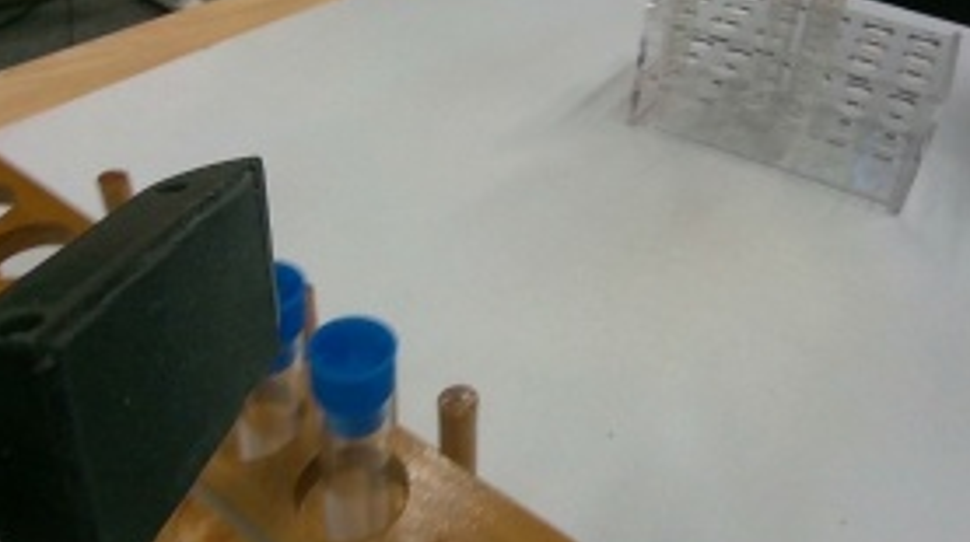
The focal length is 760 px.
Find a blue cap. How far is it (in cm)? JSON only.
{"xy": [355, 344], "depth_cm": 14.2}
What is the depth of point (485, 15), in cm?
54.6
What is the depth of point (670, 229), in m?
0.369
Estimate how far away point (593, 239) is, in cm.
35.8
